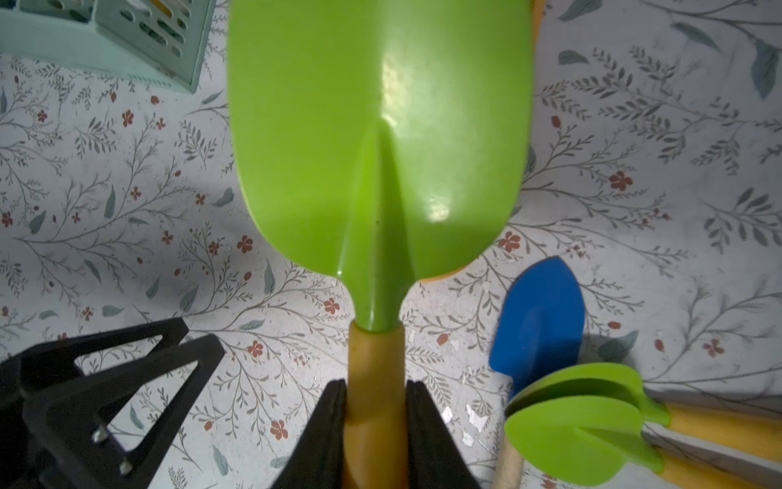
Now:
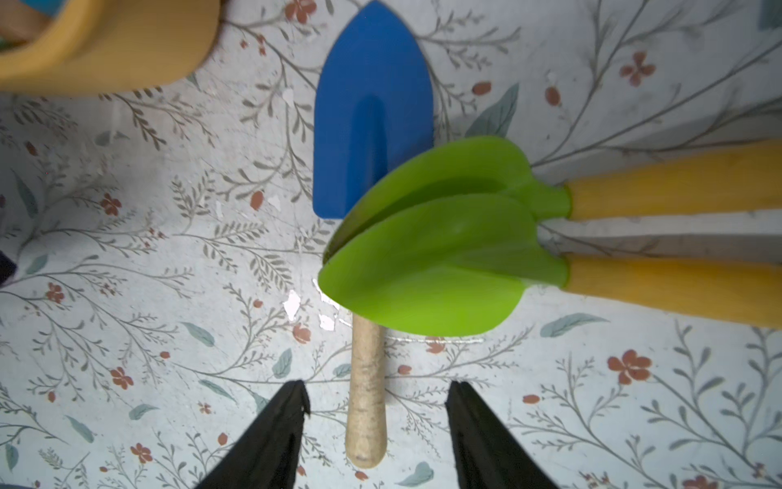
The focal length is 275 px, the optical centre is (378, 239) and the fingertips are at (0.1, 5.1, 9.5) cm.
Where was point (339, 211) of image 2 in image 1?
[507, 369]
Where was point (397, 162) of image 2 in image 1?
[553, 351]
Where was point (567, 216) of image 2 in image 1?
[665, 426]
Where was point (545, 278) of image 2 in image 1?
[644, 463]
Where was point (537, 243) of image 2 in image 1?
[640, 434]
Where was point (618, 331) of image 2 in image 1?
out of view
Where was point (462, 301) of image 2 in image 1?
[581, 459]
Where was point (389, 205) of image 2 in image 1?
[555, 384]
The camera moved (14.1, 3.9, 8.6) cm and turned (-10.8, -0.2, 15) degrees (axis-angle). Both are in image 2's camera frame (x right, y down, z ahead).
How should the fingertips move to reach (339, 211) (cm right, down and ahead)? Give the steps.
Same point in image 1: (507, 369)
Lens distortion: small
Corrected for the turn = (507, 369) rotated by (10.8, 0.2, -15) degrees = (522, 276)
Parallax in x = 522 − 339 = 183 px
Pixels from centre = 522 − 378 = 144 px
Depth = (focal length × move right − pixels from centre × move ahead) ÷ parallax = (275 × 14.1 − 144 × 8.6) ÷ 183 = (3877.5 − 1238.4) ÷ 183 = 2639.1 ÷ 183 = 14.4 cm
Right of the camera = (x − centre x) × depth ÷ focal length = (339 − 378) × 14.4 ÷ 275 = -2.0 cm
Down from the camera = (y − centre y) × depth ÷ focal length = (211 − 239) × 14.4 ÷ 275 = -1.5 cm
Offset = (right, down, depth) − fingertips = (-2.0, -1.5, 14.4) − (0.1, 5.1, 9.5) = (-2.1, -6.6, 4.9) cm
Between the fingers? no
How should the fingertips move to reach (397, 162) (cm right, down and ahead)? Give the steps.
Same point in image 1: (553, 351)
Lens distortion: small
Corrected for the turn = (553, 351) rotated by (10.8, 0.2, -15) degrees = (563, 249)
Parallax in x = 563 − 397 = 166 px
Pixels from centre = 563 − 378 = 185 px
Depth = (focal length × move right − pixels from centre × move ahead) ÷ parallax = (275 × 14.1 − 185 × 8.6) ÷ 166 = (3877.5 − 1591) ÷ 166 = 2286.5 ÷ 166 = 13.8 cm
Right of the camera ≈ 1.0 cm
Down from the camera ≈ -3.6 cm
Offset = (right, down, depth) − fingertips = (1.0, -3.6, 13.8) − (0.1, 5.1, 9.5) = (0.9, -8.7, 4.3) cm
Between the fingers? no
